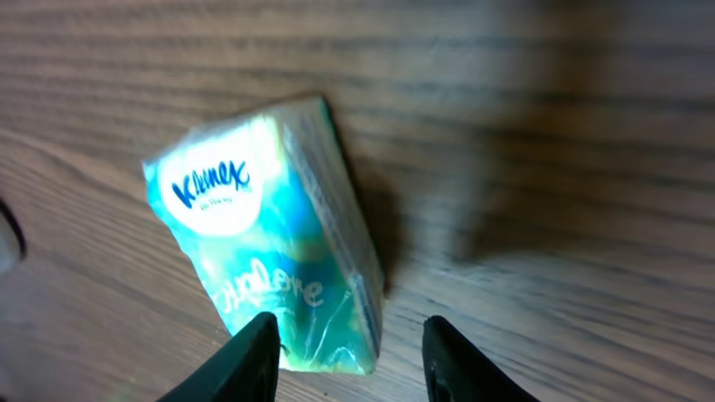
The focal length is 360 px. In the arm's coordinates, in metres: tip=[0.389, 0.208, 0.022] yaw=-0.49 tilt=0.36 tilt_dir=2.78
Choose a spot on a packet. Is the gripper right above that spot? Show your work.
Packet: pixel (249, 190)
Where the gripper would land: (354, 330)
Error right in the picture ≈ -0.026 m
Error up in the picture ≈ 0.037 m
Picture right, in the arm's axes = (cos(yaw), sin(yaw)) = (cos(-0.49), sin(-0.49)) = (0.882, -0.471)
Picture up, in the arm's axes = (-sin(yaw), cos(yaw)) = (0.471, 0.882)
Move = error right × picture right + error up × picture up = -0.026 × (0.882, -0.471) + 0.037 × (0.471, 0.882) = (-0.006, 0.045) m
Target = tip + move = (0.389, 0.208) + (-0.006, 0.045) = (0.383, 0.253) m
Length of the move = √((-0.006)² + 0.045²) = 0.045 m
Lined up (within 0.02 m)? 0.045 ≥ 0.02, so no
